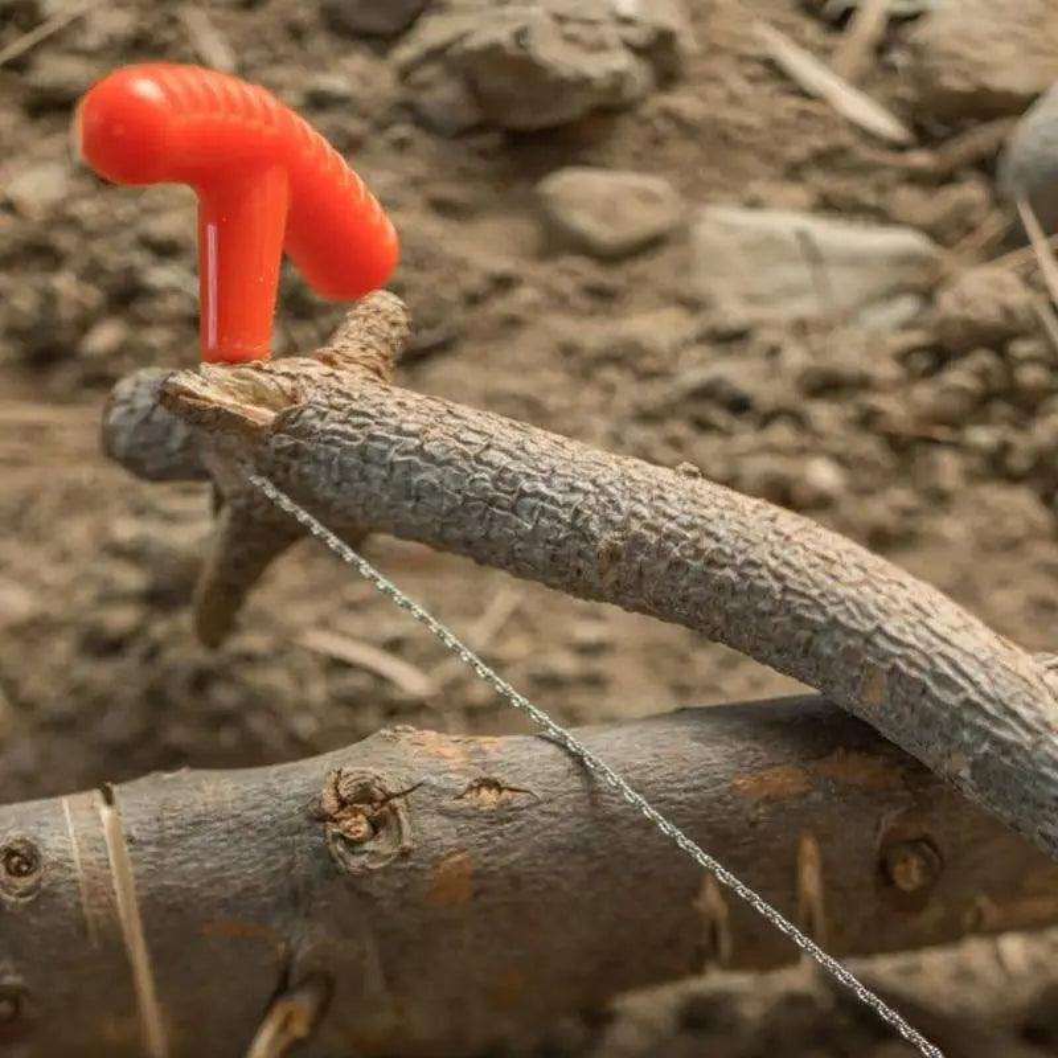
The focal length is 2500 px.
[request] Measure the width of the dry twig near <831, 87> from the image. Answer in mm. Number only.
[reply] 10
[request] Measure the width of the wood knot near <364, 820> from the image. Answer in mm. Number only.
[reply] 22
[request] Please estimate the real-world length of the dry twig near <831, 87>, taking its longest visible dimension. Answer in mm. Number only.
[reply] 66
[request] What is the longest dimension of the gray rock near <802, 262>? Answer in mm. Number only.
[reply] 79
